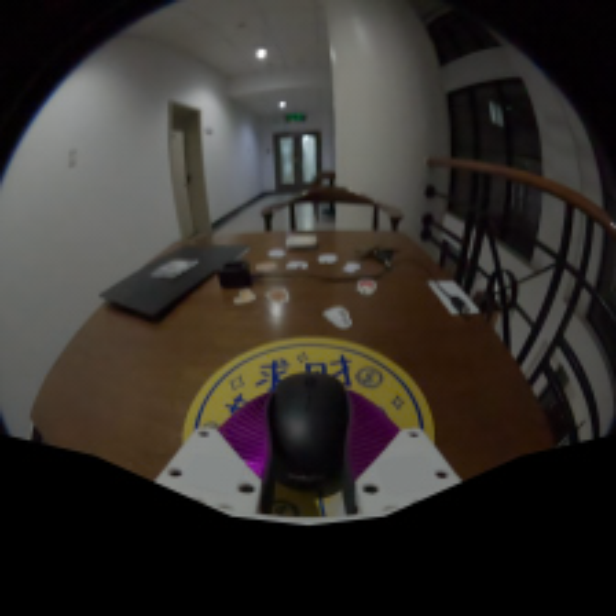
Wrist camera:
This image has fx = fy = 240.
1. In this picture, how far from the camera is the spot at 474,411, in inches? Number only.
6.9
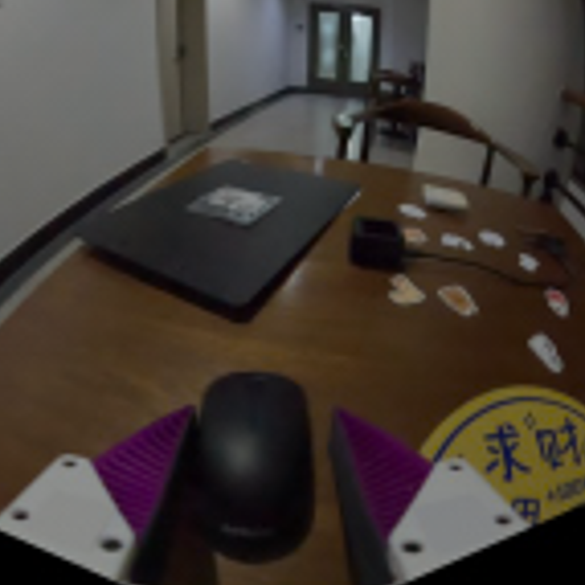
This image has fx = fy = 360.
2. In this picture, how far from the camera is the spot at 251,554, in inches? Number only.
4.6
